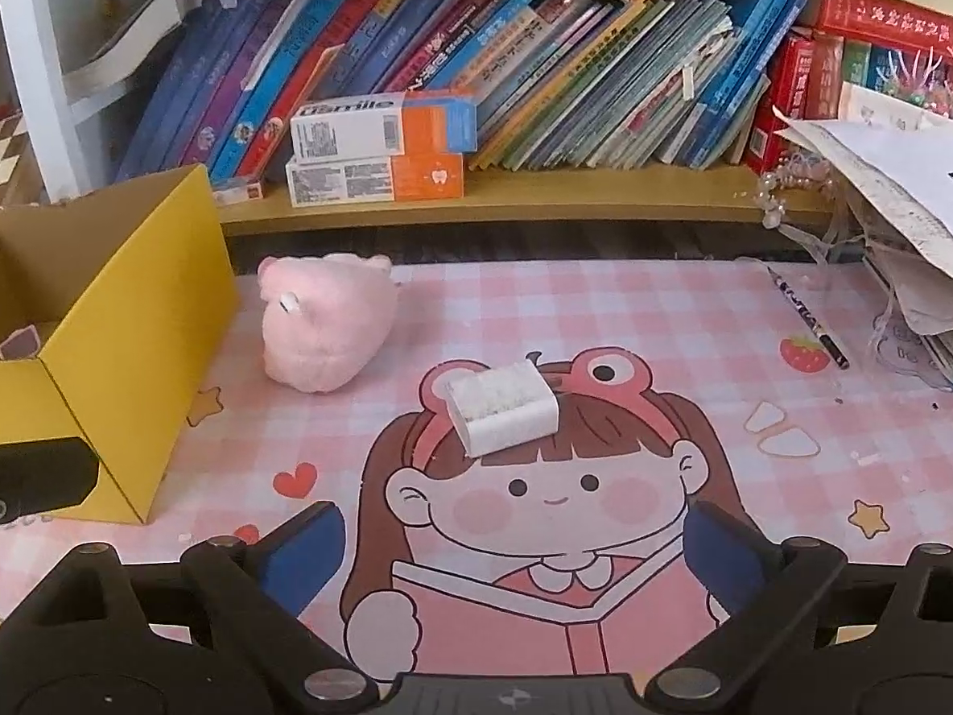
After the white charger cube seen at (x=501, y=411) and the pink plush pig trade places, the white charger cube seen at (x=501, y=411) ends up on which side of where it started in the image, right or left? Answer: Left
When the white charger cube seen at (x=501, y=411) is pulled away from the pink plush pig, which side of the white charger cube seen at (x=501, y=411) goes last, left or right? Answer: Left
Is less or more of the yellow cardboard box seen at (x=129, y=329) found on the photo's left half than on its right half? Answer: More
